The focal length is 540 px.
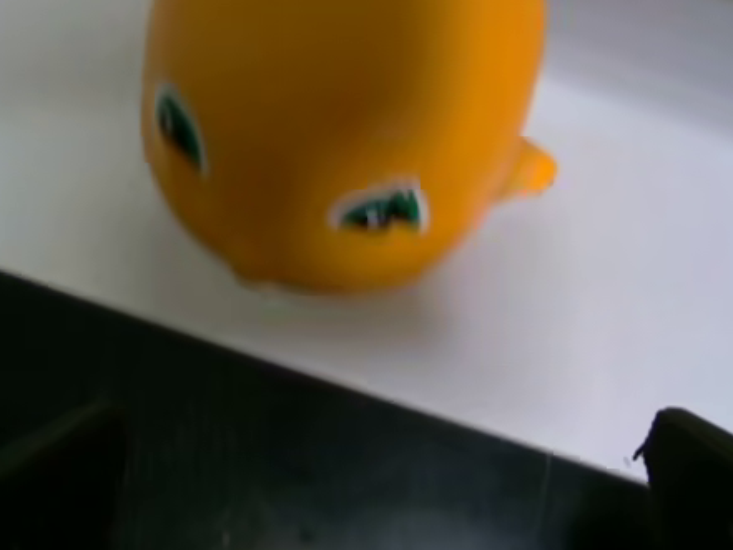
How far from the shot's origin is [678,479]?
0.291ft

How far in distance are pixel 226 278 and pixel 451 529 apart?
4.51 inches

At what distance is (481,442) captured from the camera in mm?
184

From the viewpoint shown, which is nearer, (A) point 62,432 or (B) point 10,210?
(A) point 62,432

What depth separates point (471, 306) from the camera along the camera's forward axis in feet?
0.620

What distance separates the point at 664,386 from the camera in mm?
187

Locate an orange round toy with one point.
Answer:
(333, 127)

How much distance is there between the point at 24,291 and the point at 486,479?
0.172 m

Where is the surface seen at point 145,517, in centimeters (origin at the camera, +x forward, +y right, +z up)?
(17.6, -7.3, -8.1)

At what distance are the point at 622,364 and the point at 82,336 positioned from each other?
18.7cm

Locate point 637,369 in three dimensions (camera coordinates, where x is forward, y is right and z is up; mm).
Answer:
(188, 94, -33)

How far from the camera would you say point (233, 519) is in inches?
6.99

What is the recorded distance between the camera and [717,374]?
189 millimetres

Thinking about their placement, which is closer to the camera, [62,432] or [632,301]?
[62,432]

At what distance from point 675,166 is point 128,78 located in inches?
8.17

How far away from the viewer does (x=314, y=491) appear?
0.181 m

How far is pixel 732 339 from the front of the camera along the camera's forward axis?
0.192m
